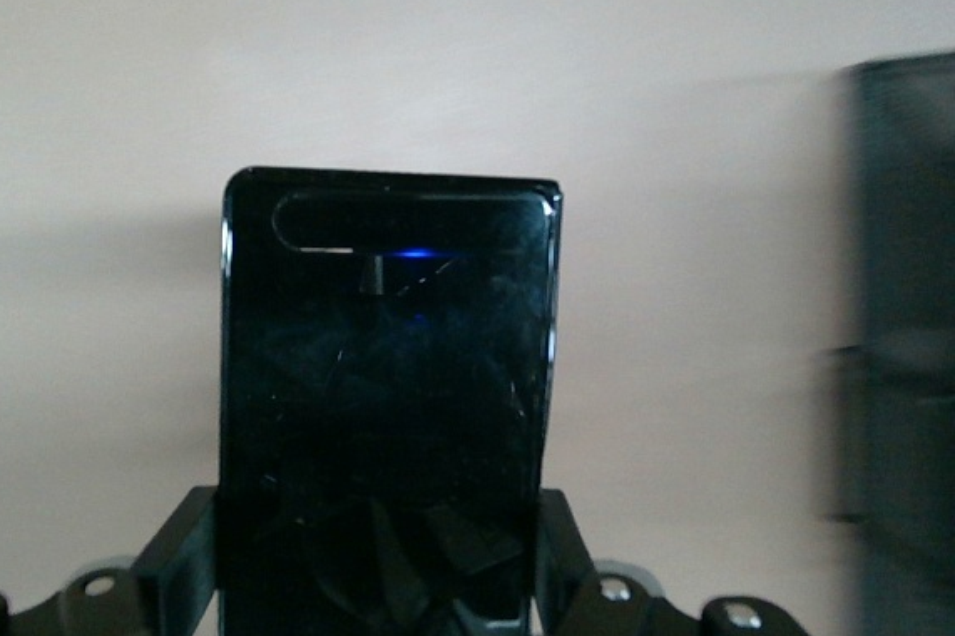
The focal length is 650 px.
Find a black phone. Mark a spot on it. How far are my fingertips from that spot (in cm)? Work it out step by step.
Where the fingertips would meet: pixel (381, 512), depth: about 16.4 cm
Black phone: pixel (392, 298), depth: about 13.5 cm
Ahead = object depth - fingertip depth = 13.5 - 16.4 = -2.9 cm
Right of the fingertips: about 0.4 cm
Down from the fingertips: about -5.5 cm
Straight-line distance = sqrt(ahead^2 + right^2 + down^2) = sqrt((-2.9)^2 + 0.4^2 + (-5.5)^2) = 6.2 cm
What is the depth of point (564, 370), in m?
0.31
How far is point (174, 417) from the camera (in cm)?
29.3
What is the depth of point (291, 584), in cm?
14.0
